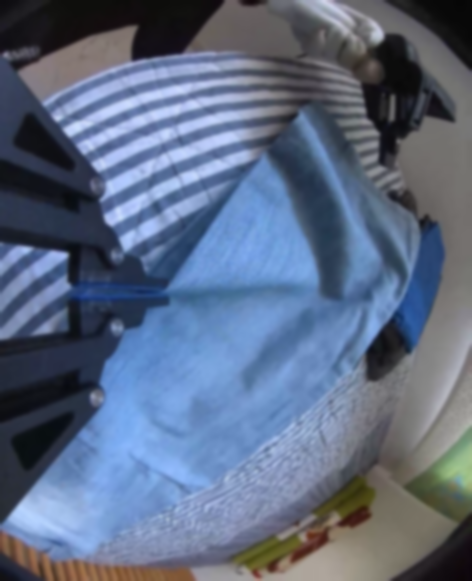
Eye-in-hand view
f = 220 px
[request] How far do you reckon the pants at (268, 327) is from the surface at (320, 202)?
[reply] 12.1 cm
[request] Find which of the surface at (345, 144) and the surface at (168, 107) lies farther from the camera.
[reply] The surface at (345, 144)
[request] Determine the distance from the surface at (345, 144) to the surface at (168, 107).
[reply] 19.9 cm
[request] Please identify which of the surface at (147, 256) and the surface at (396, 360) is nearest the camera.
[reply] The surface at (147, 256)
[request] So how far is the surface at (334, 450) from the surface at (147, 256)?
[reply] 62.0 cm
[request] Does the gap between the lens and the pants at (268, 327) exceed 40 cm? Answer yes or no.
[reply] No
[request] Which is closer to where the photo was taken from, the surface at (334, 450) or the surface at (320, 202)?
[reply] The surface at (320, 202)
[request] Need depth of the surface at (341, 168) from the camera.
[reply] 19.2 cm
